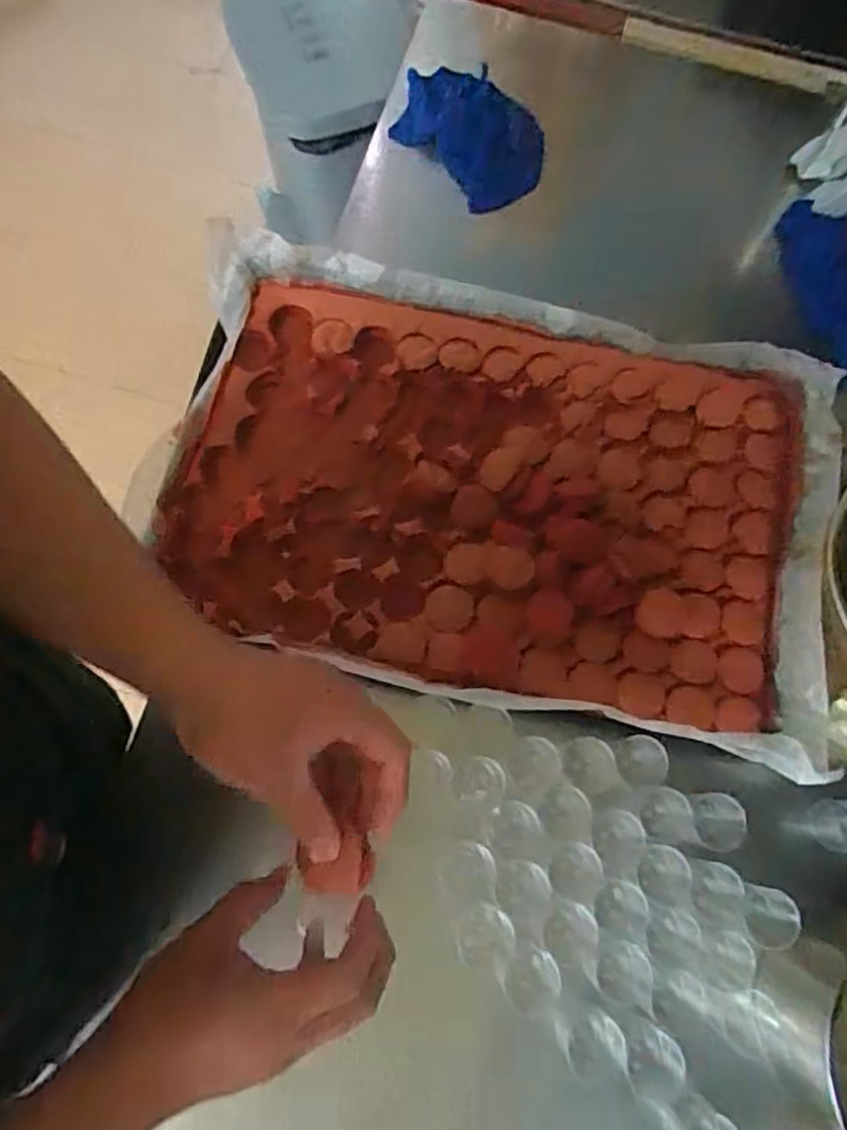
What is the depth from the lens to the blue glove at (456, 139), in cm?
83.7
